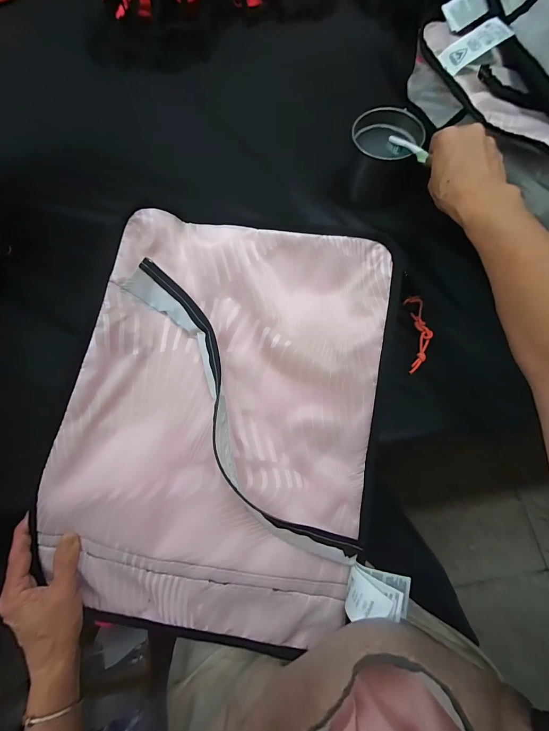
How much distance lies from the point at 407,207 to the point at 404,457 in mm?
815

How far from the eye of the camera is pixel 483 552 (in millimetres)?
998

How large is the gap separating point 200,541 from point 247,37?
950 millimetres

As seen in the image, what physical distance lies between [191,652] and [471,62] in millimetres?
831

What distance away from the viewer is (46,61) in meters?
0.608

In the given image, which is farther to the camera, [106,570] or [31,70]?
[31,70]

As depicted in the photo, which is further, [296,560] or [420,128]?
[420,128]

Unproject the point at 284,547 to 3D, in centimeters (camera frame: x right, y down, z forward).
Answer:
(1.2, 20.5, 33.9)

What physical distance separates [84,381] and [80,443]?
0.225 feet

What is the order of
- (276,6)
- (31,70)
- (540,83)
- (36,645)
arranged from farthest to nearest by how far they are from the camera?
(276,6) > (31,70) > (540,83) > (36,645)

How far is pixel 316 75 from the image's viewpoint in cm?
63.0

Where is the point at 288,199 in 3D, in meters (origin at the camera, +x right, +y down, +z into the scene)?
(0.023, -0.285, 0.518)

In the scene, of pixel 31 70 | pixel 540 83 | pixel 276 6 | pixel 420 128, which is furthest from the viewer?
pixel 276 6

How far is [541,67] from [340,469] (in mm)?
515

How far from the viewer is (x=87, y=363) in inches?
13.51

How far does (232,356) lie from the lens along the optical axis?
39.1 centimetres

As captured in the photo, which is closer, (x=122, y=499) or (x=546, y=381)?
(x=546, y=381)

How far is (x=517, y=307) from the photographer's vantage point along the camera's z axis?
0.905ft

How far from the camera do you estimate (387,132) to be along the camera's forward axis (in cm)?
45.0

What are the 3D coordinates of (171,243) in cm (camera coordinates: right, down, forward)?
(-13.9, -16.4, 40.6)

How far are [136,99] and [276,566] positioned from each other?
828mm

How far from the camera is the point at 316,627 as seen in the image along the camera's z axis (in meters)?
0.336

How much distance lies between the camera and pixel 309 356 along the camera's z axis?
373mm
